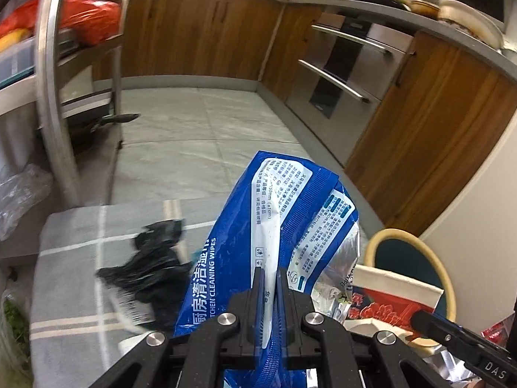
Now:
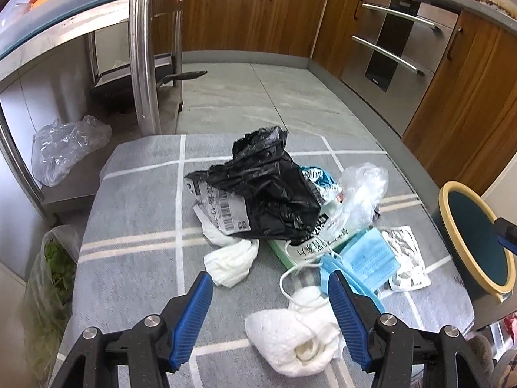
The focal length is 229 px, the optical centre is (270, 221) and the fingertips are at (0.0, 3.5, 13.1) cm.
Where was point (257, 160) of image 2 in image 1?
[151, 259]
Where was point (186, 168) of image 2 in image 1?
[104, 248]
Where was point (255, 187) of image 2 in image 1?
[146, 295]
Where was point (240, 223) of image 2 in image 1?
[144, 316]
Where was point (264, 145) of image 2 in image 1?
[155, 247]
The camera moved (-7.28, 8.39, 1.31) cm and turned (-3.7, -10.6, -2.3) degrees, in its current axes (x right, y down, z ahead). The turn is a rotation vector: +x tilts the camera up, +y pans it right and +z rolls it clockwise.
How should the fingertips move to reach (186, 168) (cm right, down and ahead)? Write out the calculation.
Same point in image 1: (104, 248)
Lens distortion: too large to triangulate
Depth ≈ 29.1 cm
Right of the camera ≈ -11.4 cm
Down from the camera ≈ -7.2 cm
Offset = (right, down, depth) - fingertips = (-11.4, -7.2, 29.1) - (0.0, 3.5, 13.1) = (-11.4, -10.7, 16.0) cm
Is that point where the fingertips would close? no
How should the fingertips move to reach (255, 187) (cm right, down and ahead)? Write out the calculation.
Same point in image 1: (146, 295)
Lens distortion: too large to triangulate
Depth ≈ 19.9 cm
Right of the camera = (x - centre x) * depth / focal length = (255 - 270) * 19.9 / 229 = -1.3 cm
Down from the camera = (y - centre y) * depth / focal length = (187 - 221) * 19.9 / 229 = -3.0 cm
Offset = (right, down, depth) - fingertips = (-1.3, -3.0, 19.9) - (0.0, 3.5, 13.1) = (-1.3, -6.5, 6.8) cm
Is that point where the fingertips would close? no
